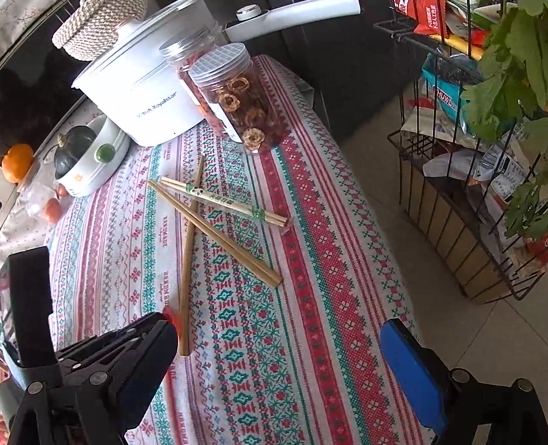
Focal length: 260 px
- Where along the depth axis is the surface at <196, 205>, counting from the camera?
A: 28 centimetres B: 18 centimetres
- A
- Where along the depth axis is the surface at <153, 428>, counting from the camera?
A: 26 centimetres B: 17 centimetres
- B
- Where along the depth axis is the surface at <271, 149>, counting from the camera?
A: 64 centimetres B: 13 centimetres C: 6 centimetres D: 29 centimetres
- D
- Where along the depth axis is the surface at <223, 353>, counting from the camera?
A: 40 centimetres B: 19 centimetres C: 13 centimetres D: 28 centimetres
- B
